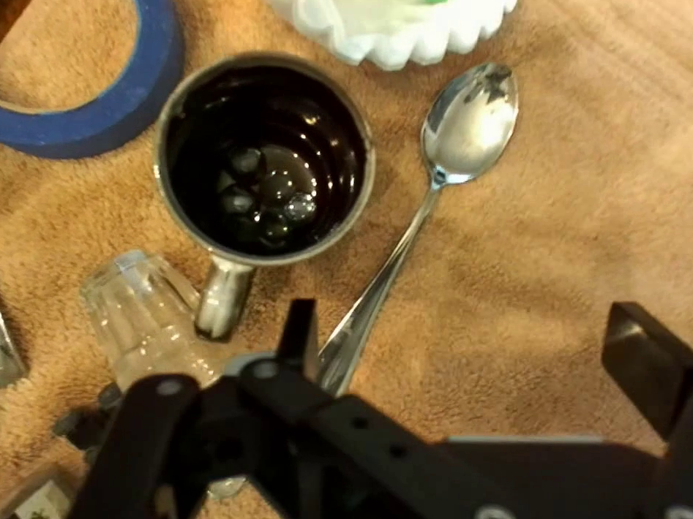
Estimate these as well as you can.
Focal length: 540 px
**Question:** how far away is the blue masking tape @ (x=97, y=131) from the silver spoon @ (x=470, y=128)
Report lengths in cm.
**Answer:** 17

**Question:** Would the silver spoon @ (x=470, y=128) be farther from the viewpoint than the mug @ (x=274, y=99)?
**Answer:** yes

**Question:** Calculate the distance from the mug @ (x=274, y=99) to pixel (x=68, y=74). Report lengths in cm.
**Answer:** 11

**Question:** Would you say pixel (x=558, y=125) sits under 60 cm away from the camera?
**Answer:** yes

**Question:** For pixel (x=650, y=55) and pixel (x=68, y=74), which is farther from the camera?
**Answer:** pixel (x=650, y=55)

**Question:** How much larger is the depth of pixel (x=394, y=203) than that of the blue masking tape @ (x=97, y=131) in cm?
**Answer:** 4

